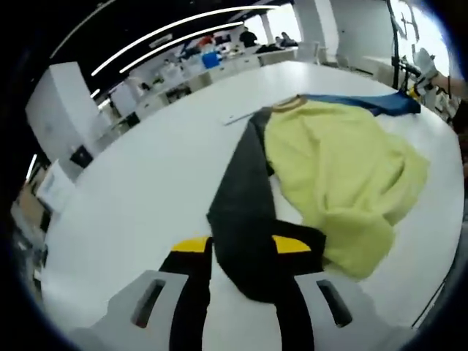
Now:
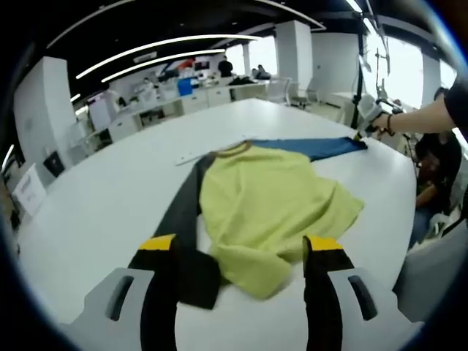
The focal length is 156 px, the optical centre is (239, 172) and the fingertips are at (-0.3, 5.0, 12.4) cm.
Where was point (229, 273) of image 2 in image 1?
[331, 247]
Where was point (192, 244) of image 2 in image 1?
[271, 214]
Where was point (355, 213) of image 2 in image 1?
[424, 171]
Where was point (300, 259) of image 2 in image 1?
[397, 220]
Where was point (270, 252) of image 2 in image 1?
[376, 213]
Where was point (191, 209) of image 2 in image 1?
[260, 169]
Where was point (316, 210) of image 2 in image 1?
[399, 164]
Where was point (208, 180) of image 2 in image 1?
[271, 136]
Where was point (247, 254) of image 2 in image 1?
[356, 217]
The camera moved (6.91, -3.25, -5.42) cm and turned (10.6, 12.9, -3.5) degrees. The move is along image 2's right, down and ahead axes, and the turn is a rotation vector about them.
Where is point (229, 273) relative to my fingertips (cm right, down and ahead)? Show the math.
Same point in image 1: (331, 247)
Lens distortion: too large to triangulate
Depth by eye ≈ 17.0 cm
Right of the camera ≈ -1.4 cm
Down from the camera ≈ 12.9 cm
From the fingertips = (right, down, depth) - fingertips = (-1.4, 12.9, 17.0) - (-0.3, 5.0, 12.4) = (-1.1, 7.9, 4.6) cm
If I closed now, would that point be between the fingertips? no
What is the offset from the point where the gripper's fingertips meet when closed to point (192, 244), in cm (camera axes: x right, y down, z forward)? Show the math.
Same point in image 1: (271, 214)
Lens distortion: too large to triangulate
Depth by eye ≈ 22.2 cm
Right of the camera ≈ -7.5 cm
Down from the camera ≈ 11.5 cm
From the fingertips = (right, down, depth) - fingertips = (-7.5, 11.5, 22.2) - (-0.3, 5.0, 12.4) = (-7.2, 6.5, 9.8) cm
If I closed now, would that point be between the fingertips? no
